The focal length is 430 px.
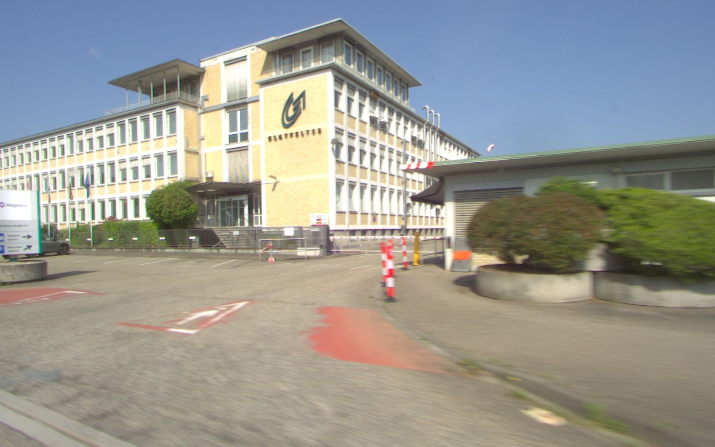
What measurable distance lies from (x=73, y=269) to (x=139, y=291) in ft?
30.9

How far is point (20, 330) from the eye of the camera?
6.55 meters

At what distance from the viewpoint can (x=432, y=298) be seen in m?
8.94

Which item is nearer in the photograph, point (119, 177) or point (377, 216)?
point (377, 216)

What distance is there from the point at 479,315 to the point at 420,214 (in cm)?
3678

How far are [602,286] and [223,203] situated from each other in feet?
102

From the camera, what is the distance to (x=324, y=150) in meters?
28.8

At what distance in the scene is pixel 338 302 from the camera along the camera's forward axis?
28.7ft

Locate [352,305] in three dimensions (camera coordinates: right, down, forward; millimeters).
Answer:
(-110, 1549, 8469)

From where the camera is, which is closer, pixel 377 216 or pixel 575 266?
pixel 575 266

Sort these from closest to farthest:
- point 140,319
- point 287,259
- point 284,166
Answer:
point 140,319 → point 287,259 → point 284,166

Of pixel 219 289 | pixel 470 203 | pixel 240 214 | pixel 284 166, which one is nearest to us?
pixel 219 289

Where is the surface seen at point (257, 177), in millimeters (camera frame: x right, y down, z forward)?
(-7964, -3536, 33894)

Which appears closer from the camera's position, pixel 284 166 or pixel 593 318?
pixel 593 318

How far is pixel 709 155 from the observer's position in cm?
1088

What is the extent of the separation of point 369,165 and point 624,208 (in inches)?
1004

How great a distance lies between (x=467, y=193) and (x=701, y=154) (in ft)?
18.8

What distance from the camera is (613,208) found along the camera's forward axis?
865cm

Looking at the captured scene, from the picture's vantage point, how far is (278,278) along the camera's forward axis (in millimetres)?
12949

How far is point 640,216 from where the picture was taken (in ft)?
26.4

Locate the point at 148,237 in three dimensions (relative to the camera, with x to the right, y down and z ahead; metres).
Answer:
(-16.34, 1.07, 32.97)

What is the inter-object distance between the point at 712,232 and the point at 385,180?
95.0 feet

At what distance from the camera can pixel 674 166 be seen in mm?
11196
